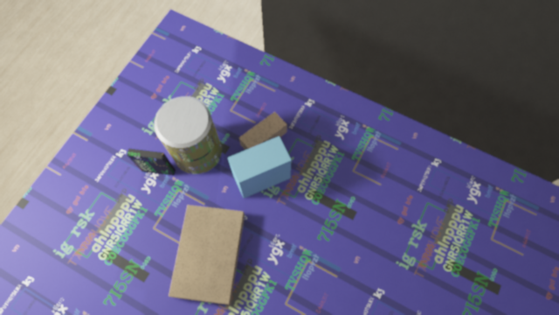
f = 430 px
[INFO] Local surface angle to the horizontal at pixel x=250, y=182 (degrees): 89 degrees
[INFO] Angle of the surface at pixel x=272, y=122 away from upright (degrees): 90 degrees
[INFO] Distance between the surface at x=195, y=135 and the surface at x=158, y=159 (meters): 0.07 m
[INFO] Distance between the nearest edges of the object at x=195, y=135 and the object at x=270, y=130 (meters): 0.03 m
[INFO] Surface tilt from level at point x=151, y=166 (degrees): 90 degrees
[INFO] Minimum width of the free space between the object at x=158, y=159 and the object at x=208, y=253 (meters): 0.06 m
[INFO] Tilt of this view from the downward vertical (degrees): 21 degrees
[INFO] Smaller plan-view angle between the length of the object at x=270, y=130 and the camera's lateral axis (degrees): 39 degrees
